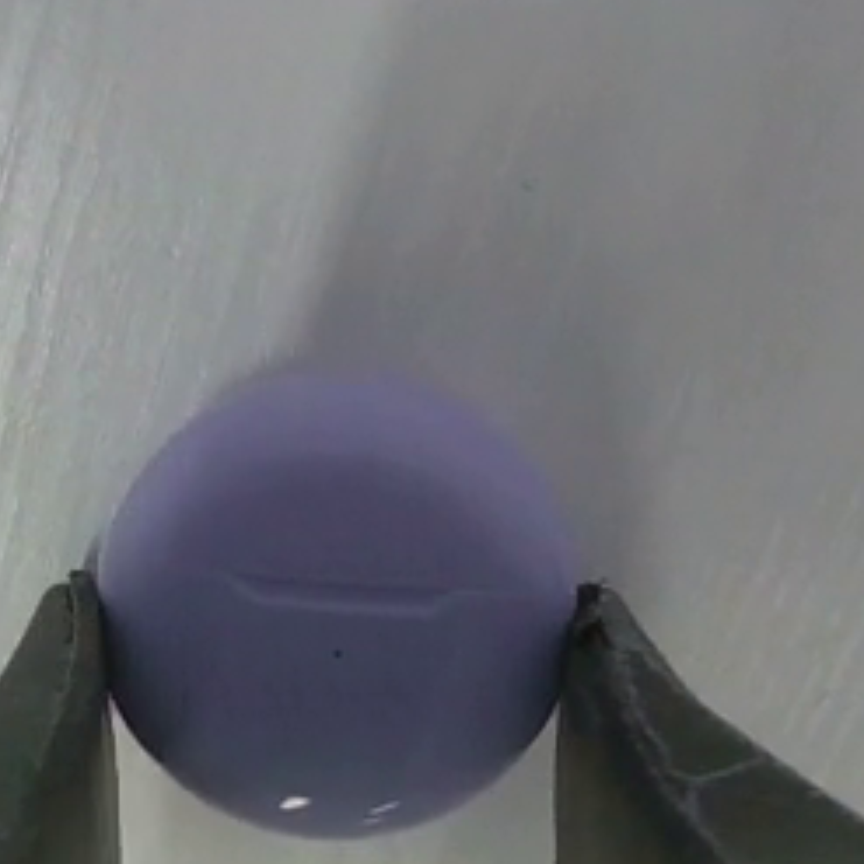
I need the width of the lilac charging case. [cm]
4.6

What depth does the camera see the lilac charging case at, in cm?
13.0

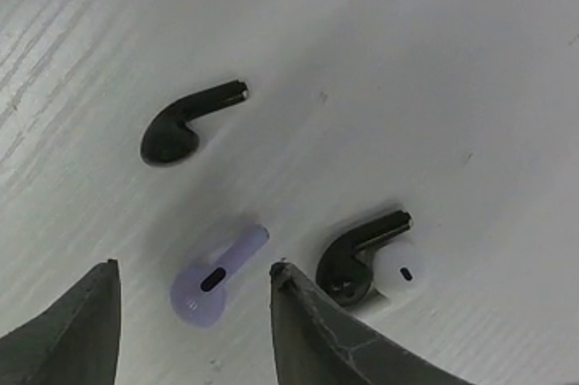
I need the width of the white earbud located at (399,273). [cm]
1.6

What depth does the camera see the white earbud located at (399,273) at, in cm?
16.7

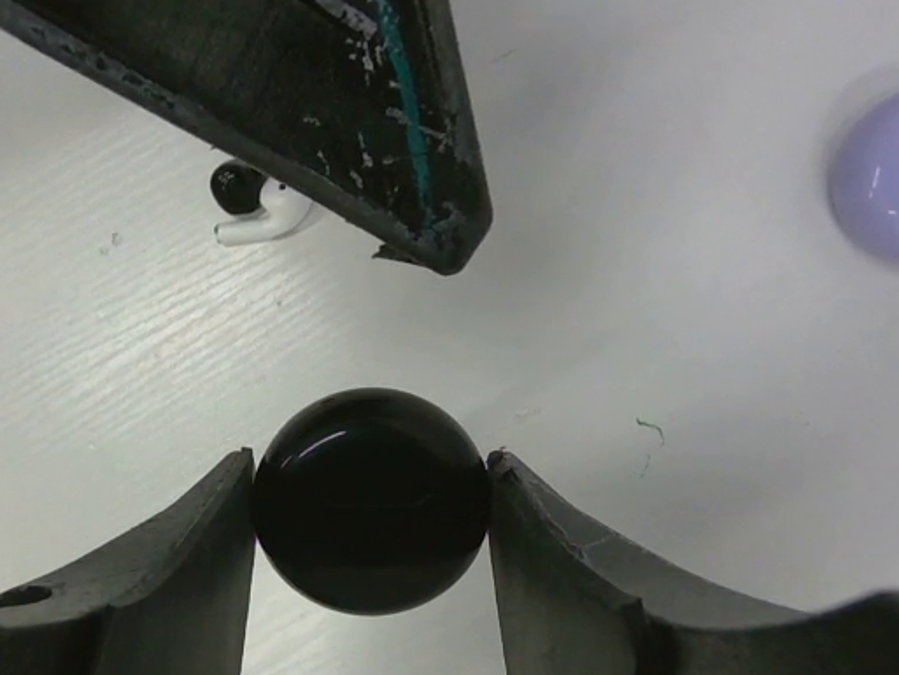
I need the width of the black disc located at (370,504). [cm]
4.6

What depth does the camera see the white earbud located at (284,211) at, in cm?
20.8

